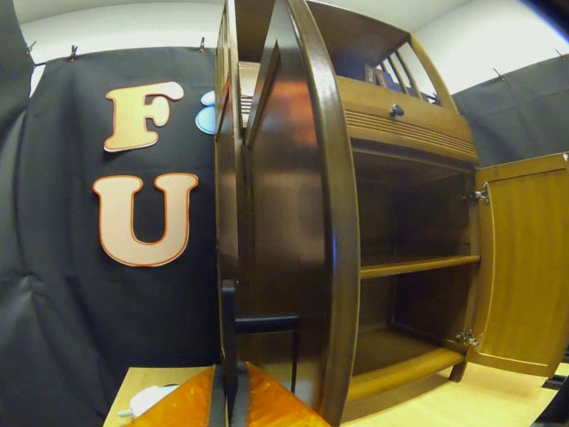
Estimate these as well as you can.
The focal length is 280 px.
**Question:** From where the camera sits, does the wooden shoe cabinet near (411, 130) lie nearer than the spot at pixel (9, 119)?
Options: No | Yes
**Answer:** Yes

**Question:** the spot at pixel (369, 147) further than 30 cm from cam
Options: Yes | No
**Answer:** Yes

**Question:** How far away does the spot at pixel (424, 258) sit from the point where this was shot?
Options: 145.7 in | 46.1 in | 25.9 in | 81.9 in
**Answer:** 25.9 in

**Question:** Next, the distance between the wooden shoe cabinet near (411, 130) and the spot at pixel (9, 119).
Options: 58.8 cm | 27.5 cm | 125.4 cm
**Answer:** 125.4 cm

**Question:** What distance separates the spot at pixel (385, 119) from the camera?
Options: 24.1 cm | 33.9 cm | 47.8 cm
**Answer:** 47.8 cm

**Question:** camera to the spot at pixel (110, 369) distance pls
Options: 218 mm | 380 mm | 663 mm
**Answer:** 663 mm

